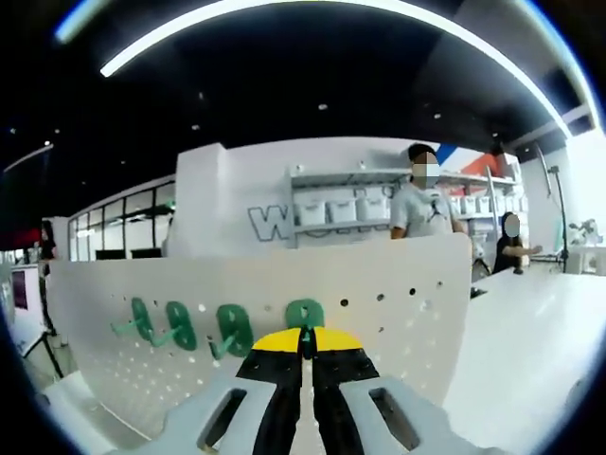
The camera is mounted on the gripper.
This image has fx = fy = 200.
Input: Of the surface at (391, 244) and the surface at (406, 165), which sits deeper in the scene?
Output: The surface at (406, 165)
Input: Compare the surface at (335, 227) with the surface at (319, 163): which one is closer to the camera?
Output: The surface at (335, 227)
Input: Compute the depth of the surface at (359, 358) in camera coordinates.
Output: ~0.2 ft
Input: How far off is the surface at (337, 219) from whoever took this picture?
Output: ~6.7 ft
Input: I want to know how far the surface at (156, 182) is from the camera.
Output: ~10.3 ft
